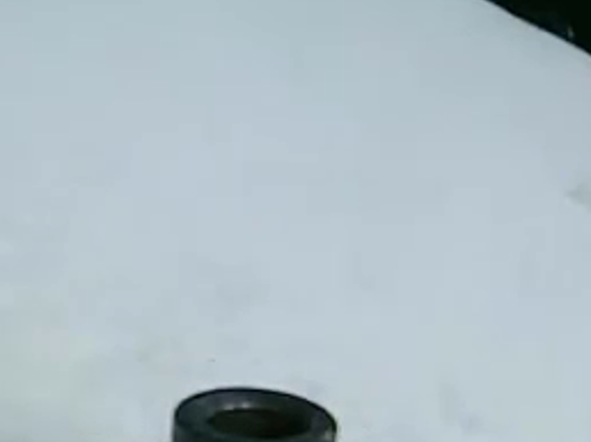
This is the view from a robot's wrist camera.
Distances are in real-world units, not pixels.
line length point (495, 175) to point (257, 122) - 3.5in
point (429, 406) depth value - 11.0in
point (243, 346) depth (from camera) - 11.2in
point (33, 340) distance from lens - 10.6in
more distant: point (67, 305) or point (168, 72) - Point (168, 72)
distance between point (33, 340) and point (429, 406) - 4.3in
